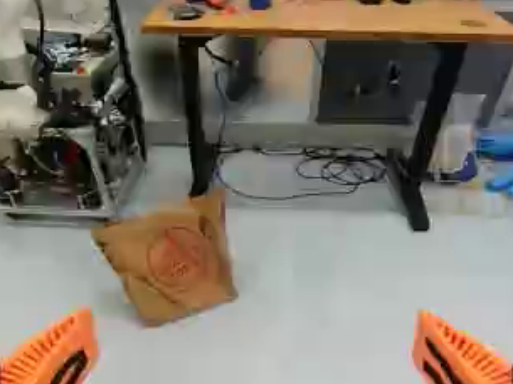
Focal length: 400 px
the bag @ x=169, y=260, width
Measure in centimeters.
30.3 cm
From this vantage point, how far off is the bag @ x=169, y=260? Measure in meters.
1.137 m
